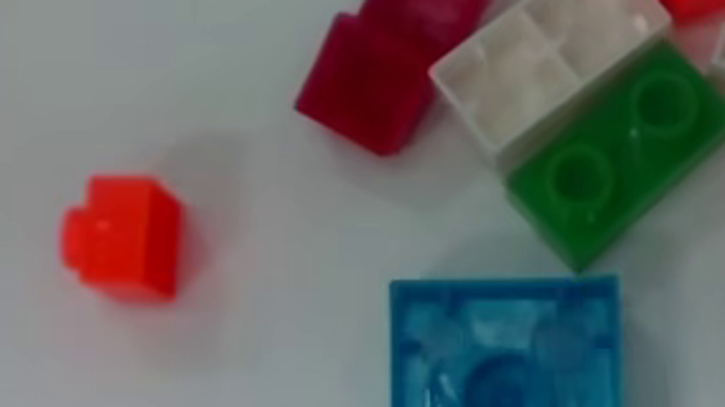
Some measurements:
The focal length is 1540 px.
Do you know how wide the small red cube is? I need it in m. Answer: 0.019 metres
Tell me the distance between the camera and the blue square block. I need it in m. Answer: 0.209 metres
Could you tell me how far apart the blue square block at x=510, y=393 and the small red cube at x=120, y=235 really are? I need it in m. Answer: 0.058 metres
Estimate the distance from the camera to the small red cube. I need it in m. Answer: 0.214 metres
